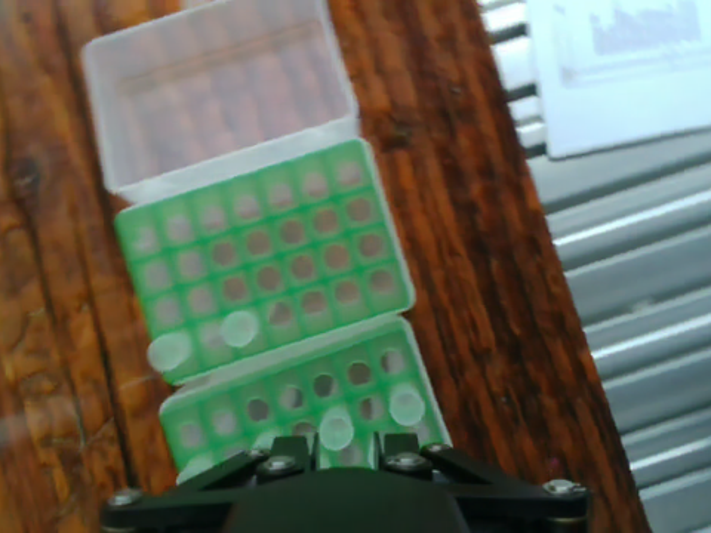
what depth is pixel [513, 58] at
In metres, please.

about 0.438 m

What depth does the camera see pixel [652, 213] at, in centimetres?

about 44.2 cm

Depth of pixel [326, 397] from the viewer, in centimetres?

about 30.5 cm

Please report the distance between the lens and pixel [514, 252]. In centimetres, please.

about 44.2 cm

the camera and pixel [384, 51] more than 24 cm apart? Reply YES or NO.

YES

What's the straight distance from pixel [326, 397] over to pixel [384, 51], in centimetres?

about 24.4 cm

